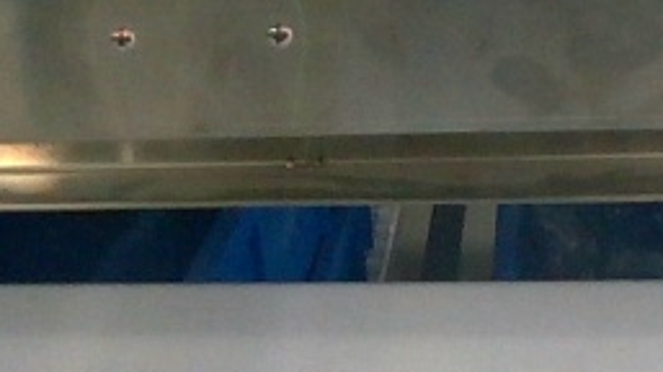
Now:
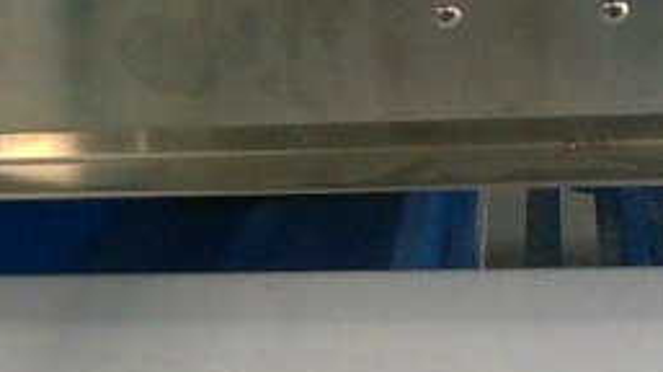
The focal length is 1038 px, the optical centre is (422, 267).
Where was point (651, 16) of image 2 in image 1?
[317, 41]
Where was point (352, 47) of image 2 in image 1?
[35, 69]
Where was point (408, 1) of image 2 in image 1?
[80, 24]
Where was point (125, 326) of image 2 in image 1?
out of view
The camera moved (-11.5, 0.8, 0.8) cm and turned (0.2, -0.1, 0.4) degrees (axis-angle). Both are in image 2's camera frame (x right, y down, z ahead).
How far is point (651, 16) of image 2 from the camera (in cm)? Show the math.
Same point in image 1: (317, 41)
Lens distortion: small
Without the rotation = (317, 41) rotated by (-0.2, 0.1, -0.4) degrees = (317, 46)
Shift in x = 317 - 651 = -334 px
Pixels from centre = 317 - 422 = -105 px
Depth = (focal length * move right - pixels from centre * move ahead) / shift = (1038 * (-11.5) - (-105) * 0.8) / (-334) = (-11937 - (-84)) / (-334) = -11853 / (-334) = 35.5 cm
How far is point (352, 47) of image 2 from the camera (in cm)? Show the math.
Same point in image 1: (35, 69)
Lens distortion: small
Without the rotation = (35, 69) rotated by (-0.2, 0.1, -0.4) degrees = (36, 76)
Shift in x = 36 - 352 = -316 px
Pixels from centre = 36 - 422 = -386 px
Depth = (focal length * move right - pixels from centre * move ahead) / shift = (1038 * (-11.5) - (-386) * 0.8) / (-316) = (-11937 - (-308.8)) / (-316) = -11628.2 / (-316) = 36.8 cm
